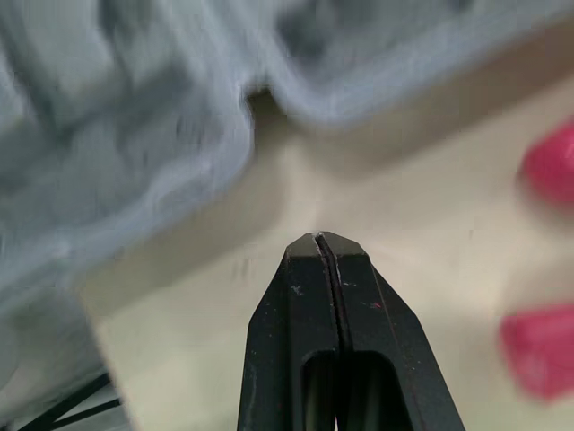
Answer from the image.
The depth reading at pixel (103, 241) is 3.5 inches.
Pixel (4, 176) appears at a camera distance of 3.9 inches.
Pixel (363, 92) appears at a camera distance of 3.5 inches.
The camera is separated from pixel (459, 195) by 3.7 inches.
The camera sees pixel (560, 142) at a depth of 3.3 inches.
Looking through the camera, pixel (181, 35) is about 3.4 inches away.
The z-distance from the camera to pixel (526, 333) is 3.6 inches.
